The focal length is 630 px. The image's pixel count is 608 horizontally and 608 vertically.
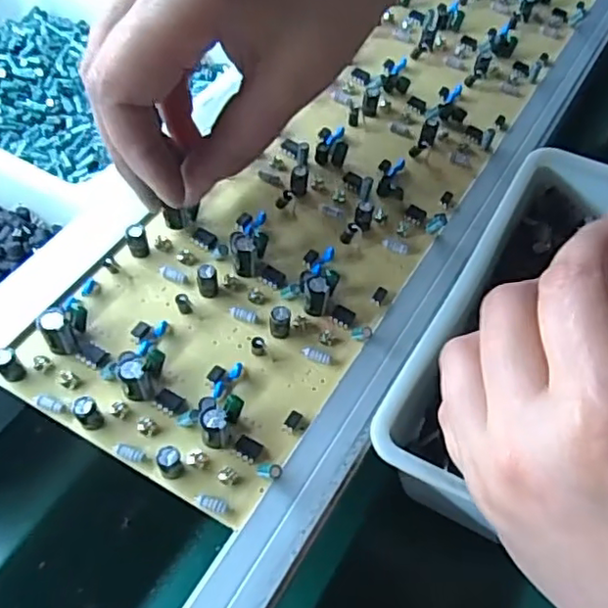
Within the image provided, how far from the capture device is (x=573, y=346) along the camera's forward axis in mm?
156

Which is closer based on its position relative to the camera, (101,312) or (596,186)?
(101,312)

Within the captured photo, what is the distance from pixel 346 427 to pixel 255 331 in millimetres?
55

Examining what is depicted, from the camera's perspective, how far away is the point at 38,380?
24.3 cm

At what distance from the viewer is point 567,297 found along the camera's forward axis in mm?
164

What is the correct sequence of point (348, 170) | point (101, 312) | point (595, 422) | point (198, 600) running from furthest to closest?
point (348, 170), point (101, 312), point (198, 600), point (595, 422)

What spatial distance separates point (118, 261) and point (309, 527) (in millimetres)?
135

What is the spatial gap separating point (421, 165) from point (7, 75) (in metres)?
0.26

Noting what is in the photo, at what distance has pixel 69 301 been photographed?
10.15 inches

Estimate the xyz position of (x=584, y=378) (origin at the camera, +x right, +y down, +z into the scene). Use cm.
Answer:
(7.2, 1.9, 15.1)

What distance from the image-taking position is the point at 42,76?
0.41 m

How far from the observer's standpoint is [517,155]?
32.1 centimetres

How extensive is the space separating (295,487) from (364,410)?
40 millimetres

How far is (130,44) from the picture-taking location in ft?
0.69

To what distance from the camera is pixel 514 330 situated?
17.6 centimetres

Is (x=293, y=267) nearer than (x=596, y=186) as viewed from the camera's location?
Yes

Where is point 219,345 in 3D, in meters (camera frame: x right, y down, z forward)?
(-0.032, 0.018, 0.255)

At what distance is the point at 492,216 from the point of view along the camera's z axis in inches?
11.61

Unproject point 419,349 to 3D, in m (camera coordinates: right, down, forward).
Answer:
(0.049, 0.020, 0.255)

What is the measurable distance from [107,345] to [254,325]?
0.184 ft

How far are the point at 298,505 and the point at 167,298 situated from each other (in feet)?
0.33

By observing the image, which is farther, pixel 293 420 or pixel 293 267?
pixel 293 267

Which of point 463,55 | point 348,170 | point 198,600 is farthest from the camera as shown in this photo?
point 463,55
